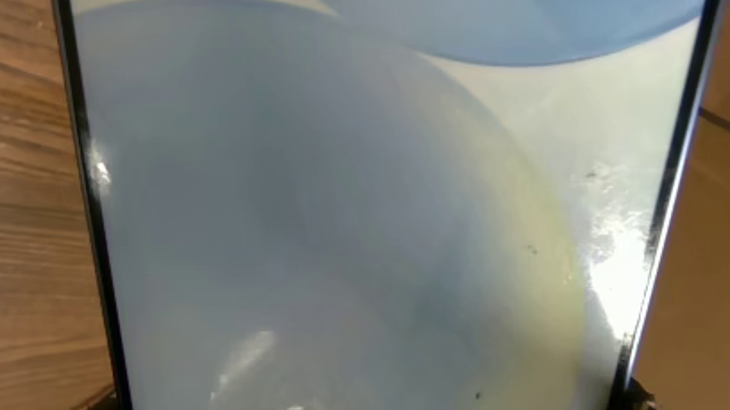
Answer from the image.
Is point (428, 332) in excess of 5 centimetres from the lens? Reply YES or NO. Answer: YES.
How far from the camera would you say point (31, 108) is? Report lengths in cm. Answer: 24.0 centimetres.
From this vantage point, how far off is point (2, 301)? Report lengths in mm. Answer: 293 millimetres.
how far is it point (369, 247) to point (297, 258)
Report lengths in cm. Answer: 1.0 centimetres.
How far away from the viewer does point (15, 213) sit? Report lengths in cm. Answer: 26.6 centimetres.
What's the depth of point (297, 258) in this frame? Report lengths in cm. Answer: 7.8 centimetres.
